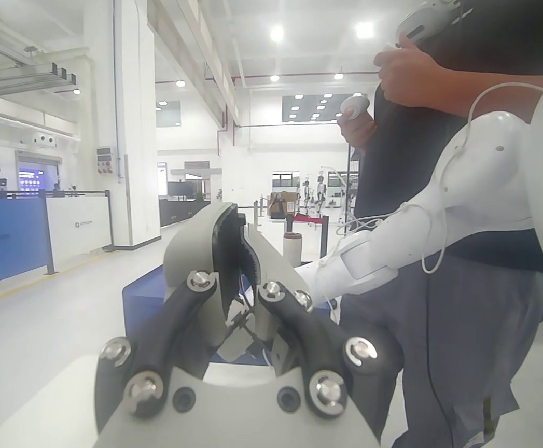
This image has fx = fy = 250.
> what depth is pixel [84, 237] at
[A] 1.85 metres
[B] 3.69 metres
[B] 3.69 metres
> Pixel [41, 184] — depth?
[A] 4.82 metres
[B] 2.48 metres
[A] 4.82 metres
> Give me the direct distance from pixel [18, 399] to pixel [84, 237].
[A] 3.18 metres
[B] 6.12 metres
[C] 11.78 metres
[A] 3.18 metres
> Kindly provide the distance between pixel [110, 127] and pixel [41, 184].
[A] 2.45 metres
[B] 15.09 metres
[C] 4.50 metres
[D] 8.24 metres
[A] 2.45 metres
